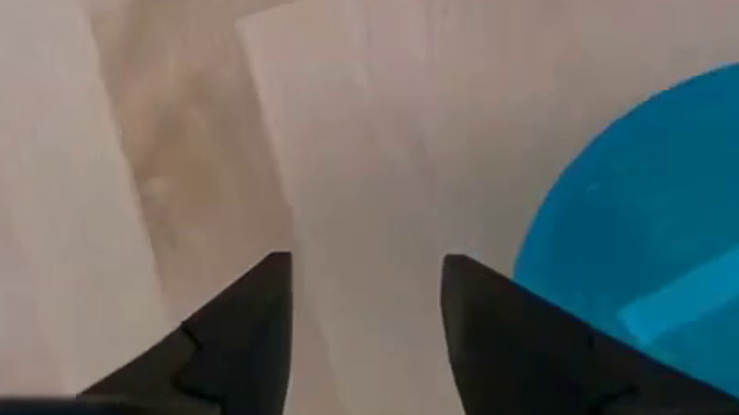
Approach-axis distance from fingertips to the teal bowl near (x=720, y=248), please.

Estimated 0.033 m.

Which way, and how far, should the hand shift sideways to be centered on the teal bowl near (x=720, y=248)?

Should be 0.088 m right.

